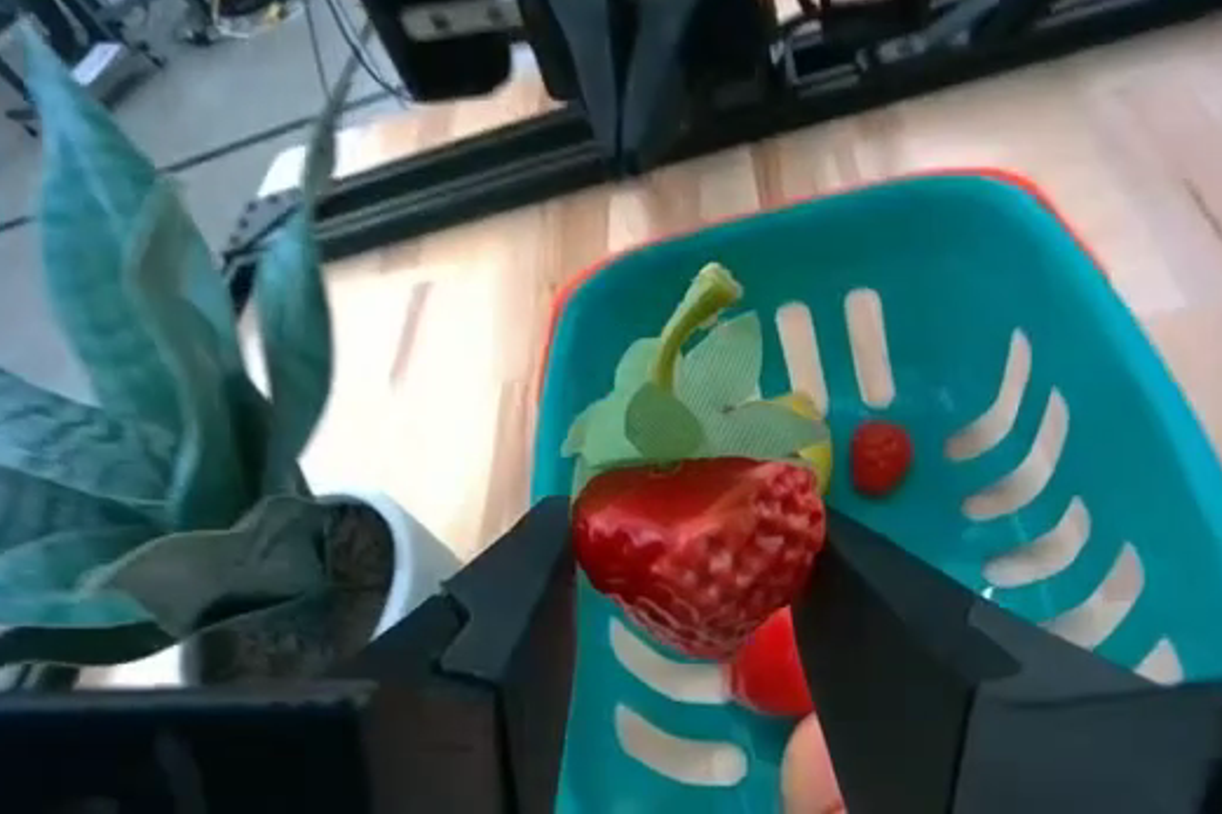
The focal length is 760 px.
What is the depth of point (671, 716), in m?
0.243
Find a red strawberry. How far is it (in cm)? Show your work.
Pixel: (695, 531)
Edge pixels: (698, 460), (698, 655)
Size in pixels = 655 - 460 = 195 px
True size ≈ 2.5 cm
Depth = focal length · true size / size in pixels = 760 · 2.5 / 195 = 9.7 cm
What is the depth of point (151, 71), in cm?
366.1
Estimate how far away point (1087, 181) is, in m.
0.357
